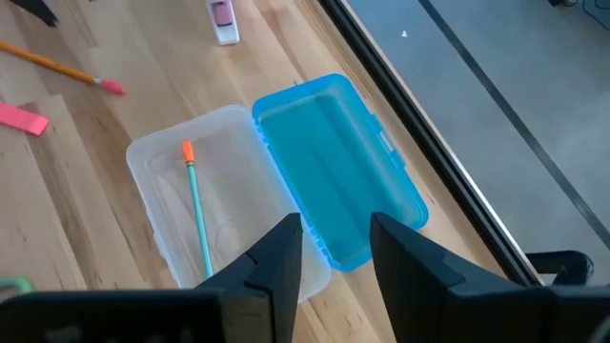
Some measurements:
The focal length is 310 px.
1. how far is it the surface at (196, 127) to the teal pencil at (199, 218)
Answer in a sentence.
That's roughly 103 millimetres.
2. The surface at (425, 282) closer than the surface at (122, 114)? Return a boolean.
true
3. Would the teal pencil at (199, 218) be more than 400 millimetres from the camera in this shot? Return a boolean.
false
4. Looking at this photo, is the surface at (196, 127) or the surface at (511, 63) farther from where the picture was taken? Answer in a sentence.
I'd go with the surface at (511, 63).
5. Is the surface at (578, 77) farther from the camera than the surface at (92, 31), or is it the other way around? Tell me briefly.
Probably the surface at (578, 77).
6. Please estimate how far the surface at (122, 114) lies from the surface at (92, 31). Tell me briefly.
Straight line: 119 millimetres.
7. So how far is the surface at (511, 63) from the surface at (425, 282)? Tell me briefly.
Looks like 2286 millimetres.
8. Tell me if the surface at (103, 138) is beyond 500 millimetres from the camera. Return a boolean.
false
